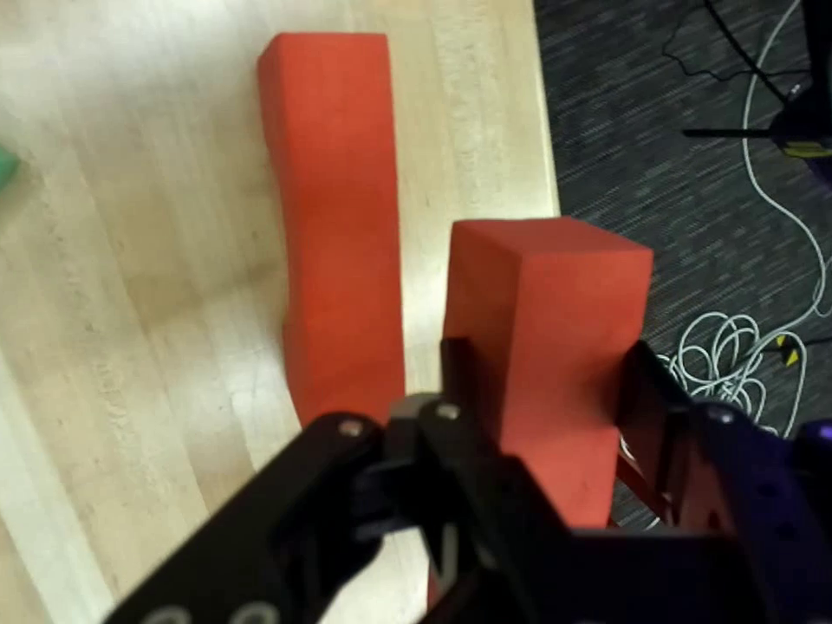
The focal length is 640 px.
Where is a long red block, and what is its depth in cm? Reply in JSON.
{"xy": [326, 102], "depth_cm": 20.1}
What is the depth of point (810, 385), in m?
1.865
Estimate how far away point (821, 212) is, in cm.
170.8
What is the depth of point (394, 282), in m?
0.225
